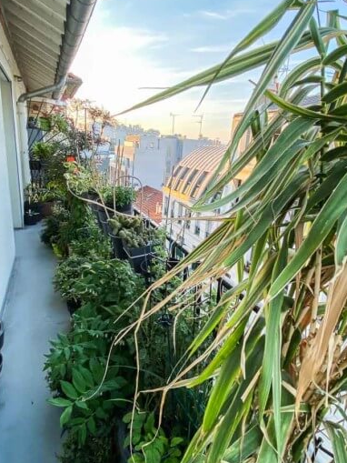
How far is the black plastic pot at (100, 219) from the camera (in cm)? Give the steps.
Opposite edges: (98, 206), (106, 232)
Actual span: about 24.6 cm
Span in pixels = sqrt((106 - 98)^2 + (232 - 206)^2) = 27 px
Focal length: about 310 px
Depth = focal length * actual span / span in pixels = 310 * 24.6 / 27 = 282.4 cm
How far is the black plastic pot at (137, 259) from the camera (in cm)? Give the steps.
Opposite edges: (143, 245), (143, 275)
Actual span: about 20.1 cm
Span in pixels = 275 - 245 = 30 px
Depth = focal length * actual span / span in pixels = 310 * 20.1 / 30 = 207.7 cm
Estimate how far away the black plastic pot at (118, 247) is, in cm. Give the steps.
Opposite edges: (114, 235), (121, 260)
Actual span: about 20.3 cm
Span in pixels = sqrt((121 - 114)^2 + (260 - 235)^2) = 26 px
Depth = focal length * actual span / span in pixels = 310 * 20.3 / 26 = 242.0 cm
